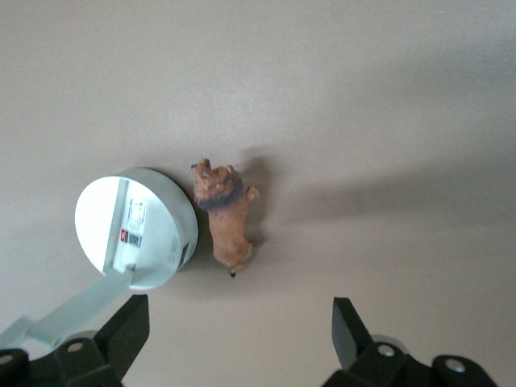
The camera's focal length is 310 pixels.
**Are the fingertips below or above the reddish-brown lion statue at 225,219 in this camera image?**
Below.

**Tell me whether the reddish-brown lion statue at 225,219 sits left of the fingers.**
Yes.

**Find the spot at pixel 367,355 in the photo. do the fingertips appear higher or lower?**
Higher.

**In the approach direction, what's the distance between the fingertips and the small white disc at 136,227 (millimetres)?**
142 millimetres.

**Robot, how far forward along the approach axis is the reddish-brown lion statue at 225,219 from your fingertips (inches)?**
3.0 inches.

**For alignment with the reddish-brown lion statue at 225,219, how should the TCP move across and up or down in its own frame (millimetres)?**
16 millimetres to the left, 38 millimetres up.

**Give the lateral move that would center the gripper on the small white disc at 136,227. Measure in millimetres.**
111 millimetres to the left.

